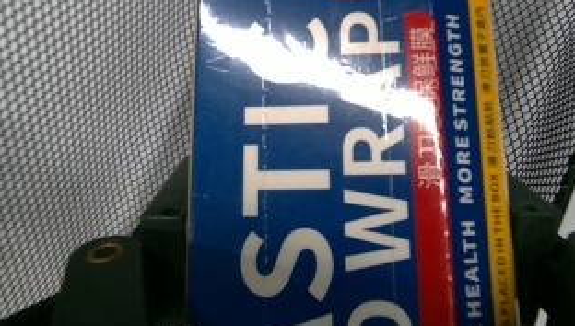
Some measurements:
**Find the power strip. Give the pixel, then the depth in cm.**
Can't see any power strip.

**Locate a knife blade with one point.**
Not found.

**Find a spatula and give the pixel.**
Can't see any spatula.

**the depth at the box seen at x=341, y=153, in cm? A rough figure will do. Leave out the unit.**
7

